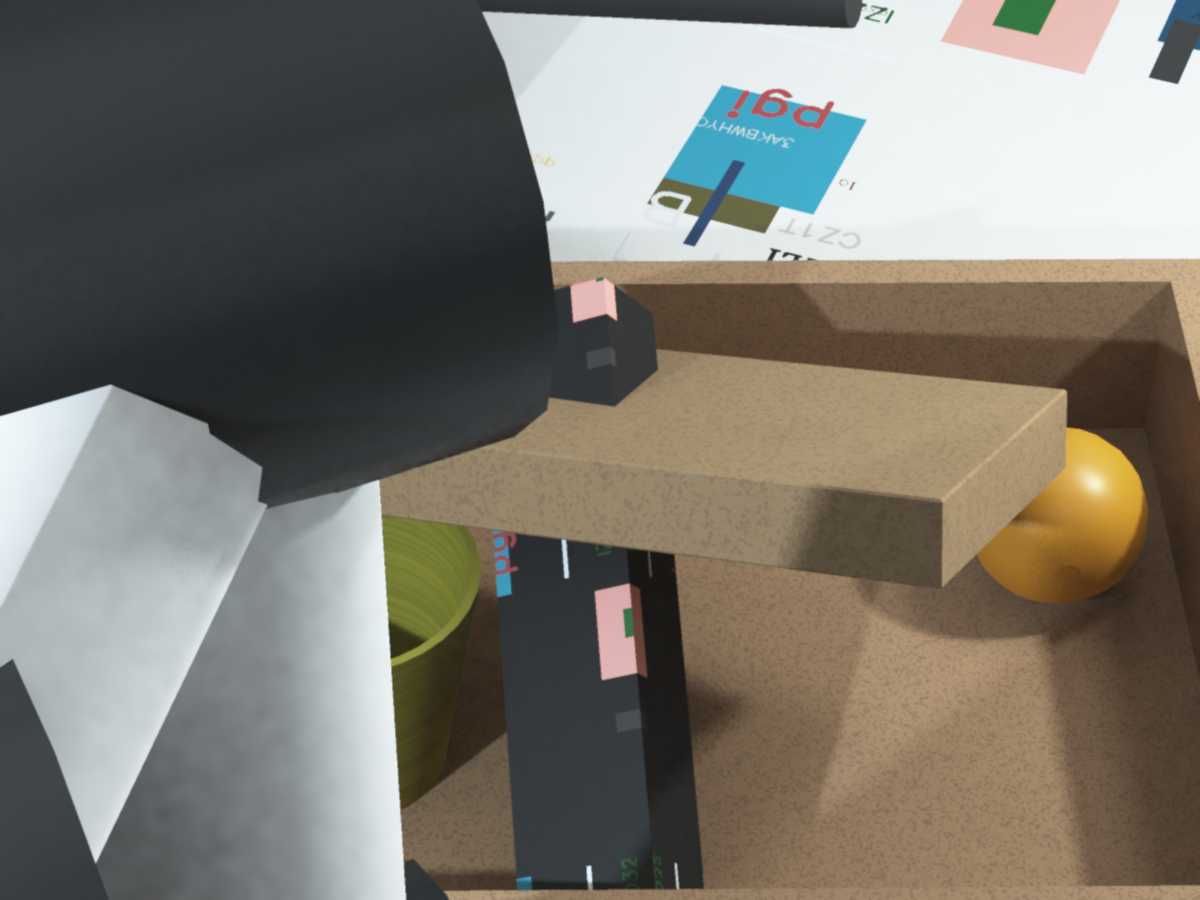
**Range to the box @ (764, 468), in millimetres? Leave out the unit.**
866

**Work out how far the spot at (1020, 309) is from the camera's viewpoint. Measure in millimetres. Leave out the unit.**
1064

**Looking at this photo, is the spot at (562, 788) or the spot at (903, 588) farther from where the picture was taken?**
spot at (903, 588)

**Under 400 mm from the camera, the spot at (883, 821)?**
No

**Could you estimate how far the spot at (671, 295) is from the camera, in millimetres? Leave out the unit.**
1057

